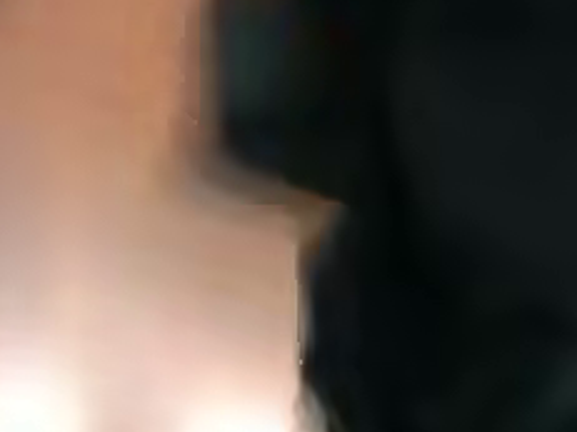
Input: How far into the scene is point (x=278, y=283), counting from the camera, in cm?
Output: 32.7 cm.
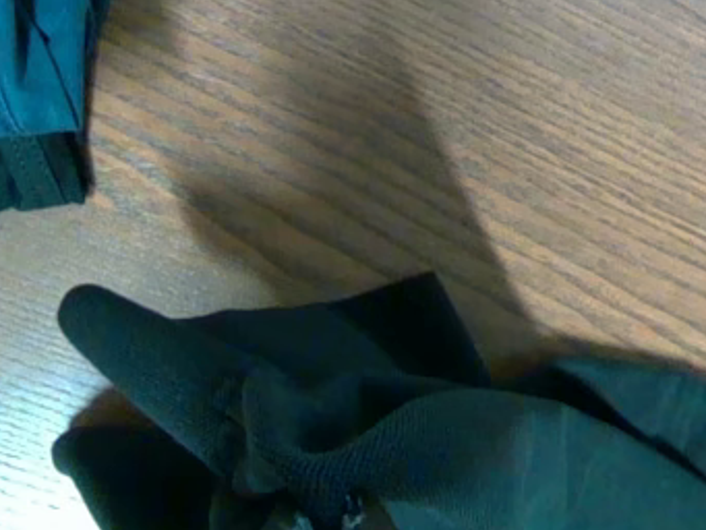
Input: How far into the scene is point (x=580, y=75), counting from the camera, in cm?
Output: 33.3 cm.
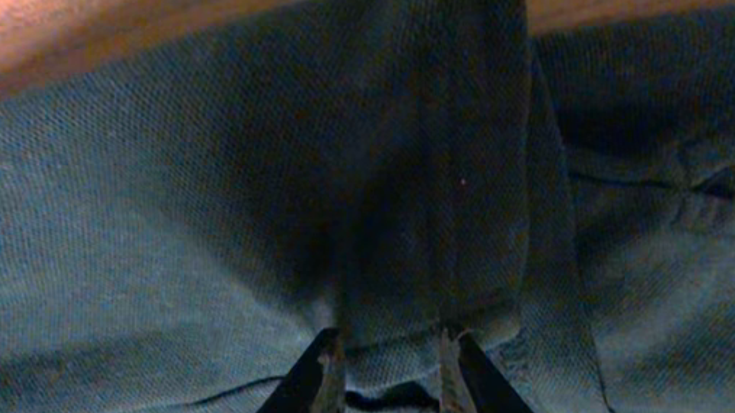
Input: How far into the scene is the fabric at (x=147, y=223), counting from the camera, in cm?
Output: 9.6 cm.
